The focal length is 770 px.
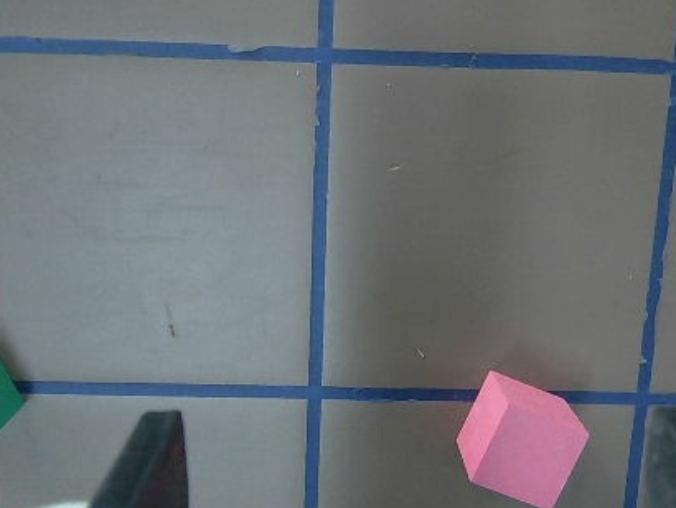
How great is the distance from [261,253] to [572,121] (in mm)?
231

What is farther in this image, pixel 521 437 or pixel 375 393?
pixel 375 393

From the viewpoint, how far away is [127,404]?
1.829ft

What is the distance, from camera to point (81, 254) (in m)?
0.536

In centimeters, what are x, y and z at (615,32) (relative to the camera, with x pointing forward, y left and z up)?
(50.4, -18.5, 14.7)

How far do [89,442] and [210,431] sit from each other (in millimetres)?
87

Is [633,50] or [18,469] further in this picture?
[18,469]

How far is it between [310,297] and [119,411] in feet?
0.527

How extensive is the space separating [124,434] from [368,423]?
17.6 cm

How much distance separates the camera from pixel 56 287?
0.540m

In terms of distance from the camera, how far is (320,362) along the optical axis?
1.807 ft

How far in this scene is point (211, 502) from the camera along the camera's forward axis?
573 mm

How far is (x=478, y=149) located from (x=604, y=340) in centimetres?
16.5

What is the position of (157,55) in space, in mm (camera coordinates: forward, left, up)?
(508, 119, 131)

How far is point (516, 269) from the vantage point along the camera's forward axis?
53.7 cm

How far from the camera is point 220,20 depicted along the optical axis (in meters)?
0.504

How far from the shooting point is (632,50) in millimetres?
507

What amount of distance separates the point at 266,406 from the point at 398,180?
187 mm

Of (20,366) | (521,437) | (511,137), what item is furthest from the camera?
(20,366)

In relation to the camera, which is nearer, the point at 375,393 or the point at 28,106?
the point at 28,106

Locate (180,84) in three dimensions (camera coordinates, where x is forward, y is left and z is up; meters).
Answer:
(0.512, 0.104, 0.112)

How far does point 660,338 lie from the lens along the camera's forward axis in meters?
0.547

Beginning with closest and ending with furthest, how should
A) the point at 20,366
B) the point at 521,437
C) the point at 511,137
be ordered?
the point at 521,437
the point at 511,137
the point at 20,366
